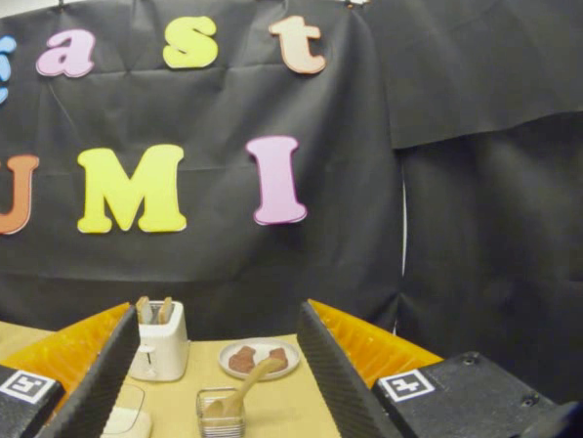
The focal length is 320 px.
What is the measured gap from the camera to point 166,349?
0.572m

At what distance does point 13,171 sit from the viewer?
70.4cm

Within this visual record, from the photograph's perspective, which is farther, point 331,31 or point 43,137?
point 331,31

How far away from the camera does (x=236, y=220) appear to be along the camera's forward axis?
36.95 inches

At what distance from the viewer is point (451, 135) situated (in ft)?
2.736

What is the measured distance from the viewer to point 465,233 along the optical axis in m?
0.823

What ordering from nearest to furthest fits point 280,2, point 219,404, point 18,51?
1. point 219,404
2. point 18,51
3. point 280,2

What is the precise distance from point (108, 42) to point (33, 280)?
3.298 ft

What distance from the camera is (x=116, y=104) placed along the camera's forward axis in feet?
2.770

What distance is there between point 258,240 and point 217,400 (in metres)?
0.586

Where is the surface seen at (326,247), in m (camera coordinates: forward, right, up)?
(1.008, 0.117, -0.106)

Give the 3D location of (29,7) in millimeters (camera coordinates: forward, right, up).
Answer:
(702, -1116, 1094)

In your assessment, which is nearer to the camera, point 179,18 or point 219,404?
point 219,404

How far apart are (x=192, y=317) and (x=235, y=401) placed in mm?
535

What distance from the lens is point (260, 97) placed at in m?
0.972

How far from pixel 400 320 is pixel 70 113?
143.7 centimetres

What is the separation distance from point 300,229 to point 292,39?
0.804 metres

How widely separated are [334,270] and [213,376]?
0.541 meters

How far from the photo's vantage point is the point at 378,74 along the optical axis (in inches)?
42.53

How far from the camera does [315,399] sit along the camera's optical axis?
0.547 m

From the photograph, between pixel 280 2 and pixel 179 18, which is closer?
pixel 179 18

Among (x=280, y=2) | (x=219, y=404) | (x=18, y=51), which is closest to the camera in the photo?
(x=219, y=404)

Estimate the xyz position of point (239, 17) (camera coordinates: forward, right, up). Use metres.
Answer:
(0.972, -0.151, 0.888)
